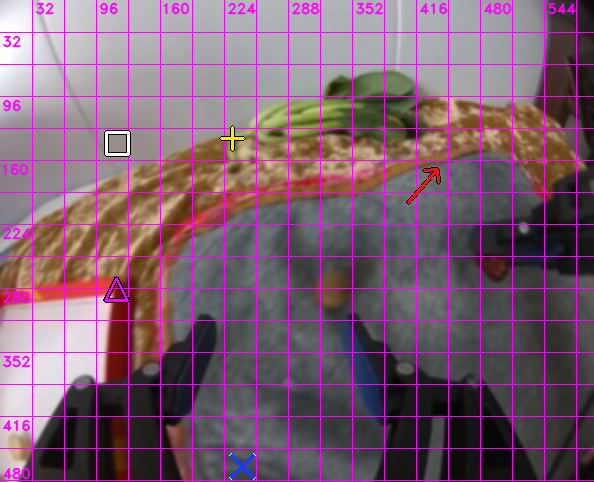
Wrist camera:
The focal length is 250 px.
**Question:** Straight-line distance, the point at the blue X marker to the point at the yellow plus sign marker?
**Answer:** About 31 cm.

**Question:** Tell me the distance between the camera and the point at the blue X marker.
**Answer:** About 10 cm.

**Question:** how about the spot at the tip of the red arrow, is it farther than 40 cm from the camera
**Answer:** No.

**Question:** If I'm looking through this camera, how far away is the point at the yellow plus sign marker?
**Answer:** About 27 cm.

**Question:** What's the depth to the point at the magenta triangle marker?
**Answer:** About 15 cm.

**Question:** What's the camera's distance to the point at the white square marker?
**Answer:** About 24 cm.

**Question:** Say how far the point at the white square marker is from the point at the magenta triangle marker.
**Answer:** About 21 cm.

